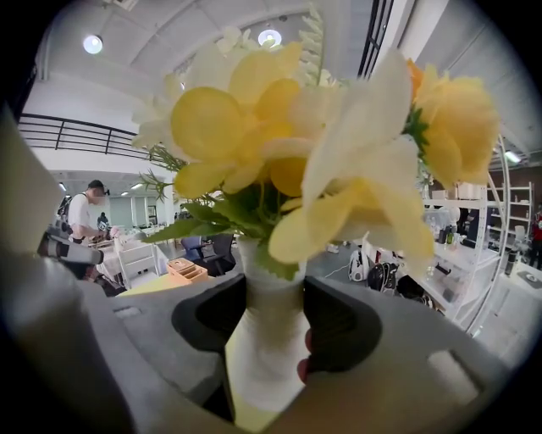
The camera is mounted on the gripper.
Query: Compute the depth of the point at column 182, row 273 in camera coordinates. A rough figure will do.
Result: 62 cm
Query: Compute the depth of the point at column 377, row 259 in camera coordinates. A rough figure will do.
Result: 214 cm
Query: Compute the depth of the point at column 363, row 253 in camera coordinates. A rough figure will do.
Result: 160 cm
